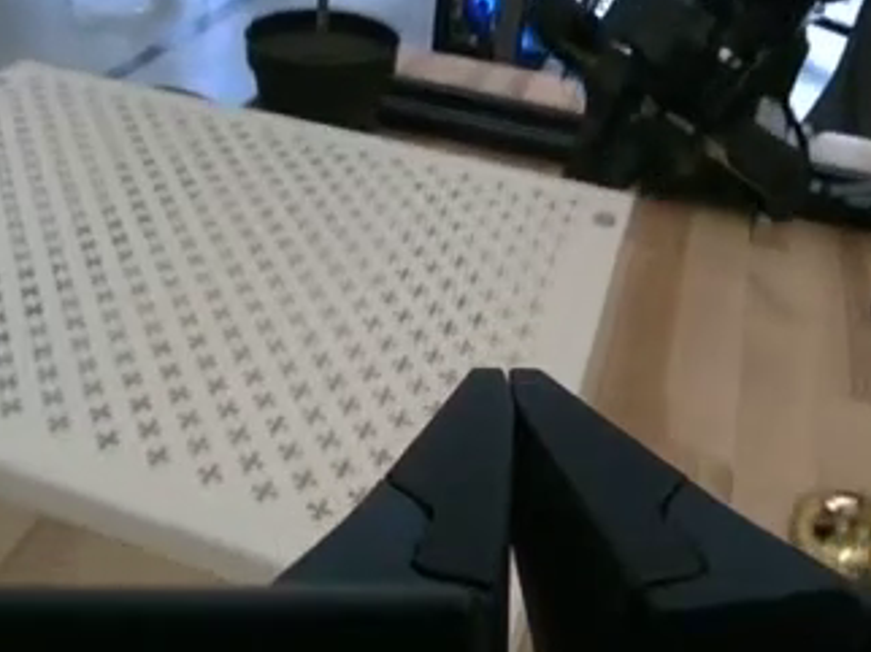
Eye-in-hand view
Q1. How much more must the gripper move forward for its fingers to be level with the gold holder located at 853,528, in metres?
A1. 0.26 metres.

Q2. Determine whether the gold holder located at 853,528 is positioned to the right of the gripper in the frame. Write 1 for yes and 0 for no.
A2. 1

